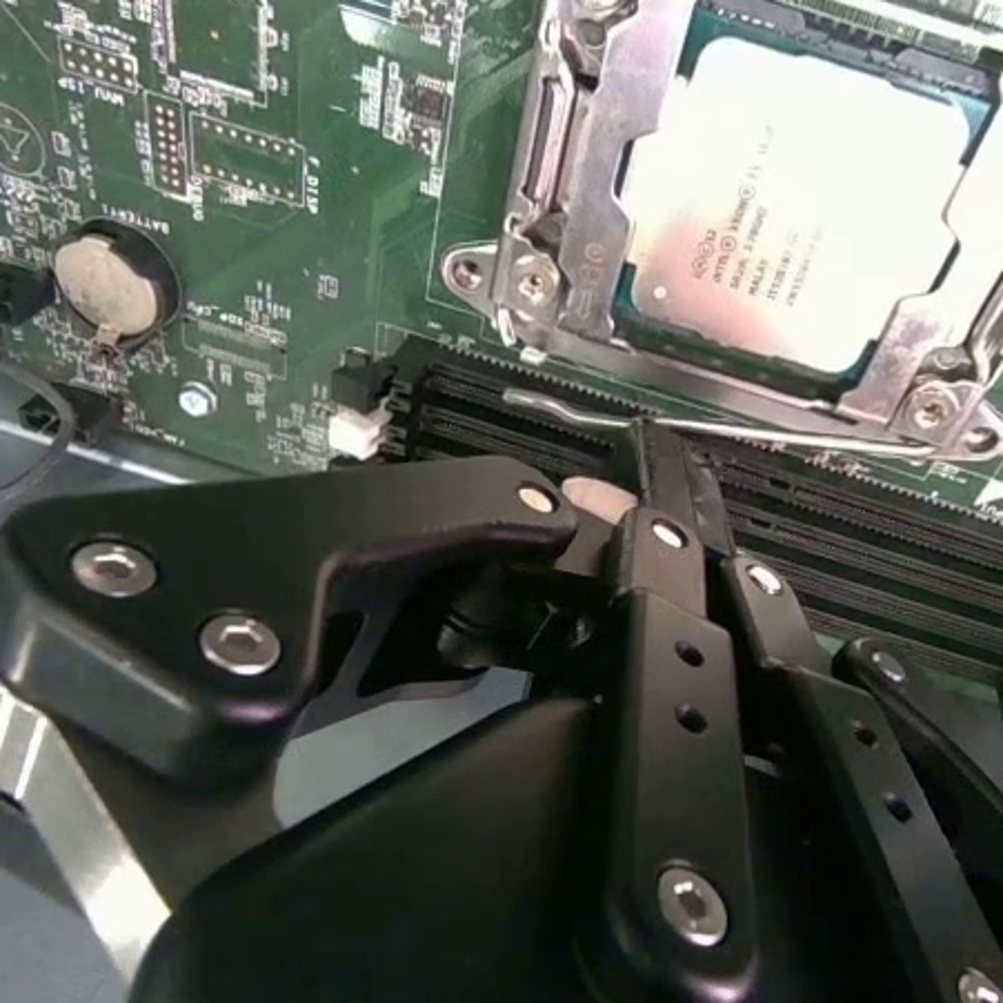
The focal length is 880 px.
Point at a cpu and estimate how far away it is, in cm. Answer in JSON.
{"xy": [815, 192], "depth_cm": 12.7}
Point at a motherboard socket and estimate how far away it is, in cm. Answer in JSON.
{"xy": [561, 203], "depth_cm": 13.7}
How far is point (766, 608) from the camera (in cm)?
11.9
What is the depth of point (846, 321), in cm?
13.9
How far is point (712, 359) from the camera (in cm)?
15.2
